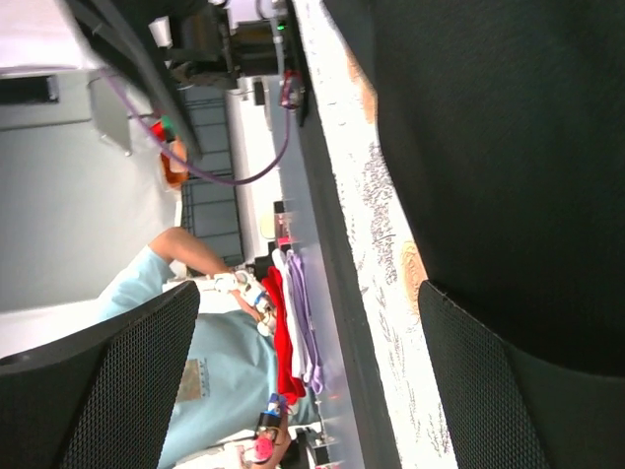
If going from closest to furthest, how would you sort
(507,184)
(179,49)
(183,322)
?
(507,184)
(183,322)
(179,49)

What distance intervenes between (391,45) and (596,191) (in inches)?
3.60

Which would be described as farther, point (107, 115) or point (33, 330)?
point (33, 330)

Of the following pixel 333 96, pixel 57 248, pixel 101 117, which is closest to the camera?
pixel 333 96

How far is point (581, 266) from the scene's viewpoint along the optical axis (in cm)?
8.1

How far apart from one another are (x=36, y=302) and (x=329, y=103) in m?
2.800

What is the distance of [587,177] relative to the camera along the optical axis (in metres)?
0.075

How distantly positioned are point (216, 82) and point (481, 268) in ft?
1.347

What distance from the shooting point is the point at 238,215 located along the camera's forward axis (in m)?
2.396

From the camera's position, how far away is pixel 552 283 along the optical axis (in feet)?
0.292

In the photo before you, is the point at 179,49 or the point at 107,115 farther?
the point at 107,115

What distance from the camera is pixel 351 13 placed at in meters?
0.166

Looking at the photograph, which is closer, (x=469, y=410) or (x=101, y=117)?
(x=469, y=410)

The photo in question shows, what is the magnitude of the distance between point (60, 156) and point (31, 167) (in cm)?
20.3

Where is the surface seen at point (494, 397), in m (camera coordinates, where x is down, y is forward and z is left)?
(0.037, 0.088, -0.042)

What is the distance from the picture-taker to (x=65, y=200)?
2.569 metres

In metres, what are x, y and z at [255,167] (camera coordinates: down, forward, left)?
(-0.414, 2.421, 0.353)

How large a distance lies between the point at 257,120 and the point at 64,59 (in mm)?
2157

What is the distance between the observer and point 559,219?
3.28 inches

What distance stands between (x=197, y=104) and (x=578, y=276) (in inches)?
104.99

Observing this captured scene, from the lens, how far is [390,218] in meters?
0.212

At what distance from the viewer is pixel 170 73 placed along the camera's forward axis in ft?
0.438

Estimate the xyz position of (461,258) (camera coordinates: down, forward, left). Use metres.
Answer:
(0.008, 0.123, -0.048)
